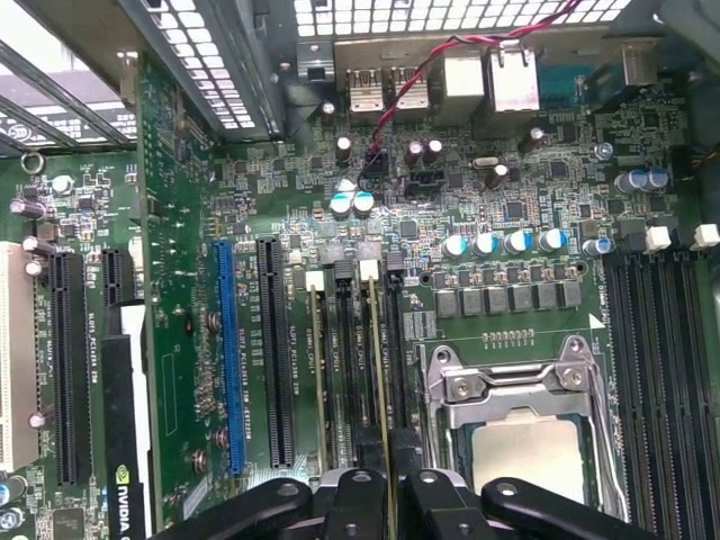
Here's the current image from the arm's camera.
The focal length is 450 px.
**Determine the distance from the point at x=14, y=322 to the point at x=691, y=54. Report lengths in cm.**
Just about 28.9 cm.

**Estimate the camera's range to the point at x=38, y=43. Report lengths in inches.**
It's 4.5 in away.

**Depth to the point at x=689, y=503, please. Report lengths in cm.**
18.1 cm from the camera.

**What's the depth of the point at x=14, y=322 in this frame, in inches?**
6.6 in, roughly.

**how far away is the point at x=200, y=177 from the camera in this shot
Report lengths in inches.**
Its depth is about 6.2 in.

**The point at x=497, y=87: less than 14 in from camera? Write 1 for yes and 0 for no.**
1

